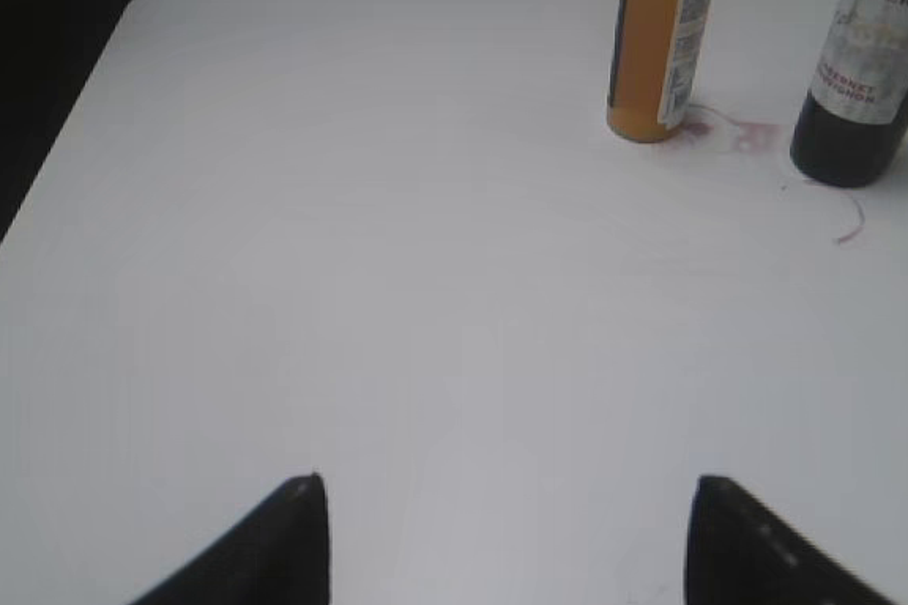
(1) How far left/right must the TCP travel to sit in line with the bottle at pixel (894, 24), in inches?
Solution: Right 8 in.
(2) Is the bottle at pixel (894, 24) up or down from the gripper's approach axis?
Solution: Up.
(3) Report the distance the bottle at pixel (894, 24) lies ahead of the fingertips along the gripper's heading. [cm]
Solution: 31 cm.
